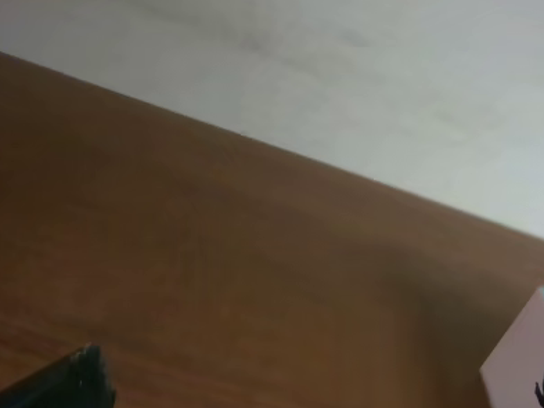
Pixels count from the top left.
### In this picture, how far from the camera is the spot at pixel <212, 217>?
about 45.1cm

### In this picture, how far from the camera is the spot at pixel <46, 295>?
about 32.3cm

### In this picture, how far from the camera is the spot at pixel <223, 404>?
about 27.9cm

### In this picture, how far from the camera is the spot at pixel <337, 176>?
about 60.3cm

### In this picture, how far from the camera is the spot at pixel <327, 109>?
about 60.0cm

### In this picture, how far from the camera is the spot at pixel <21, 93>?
about 57.7cm

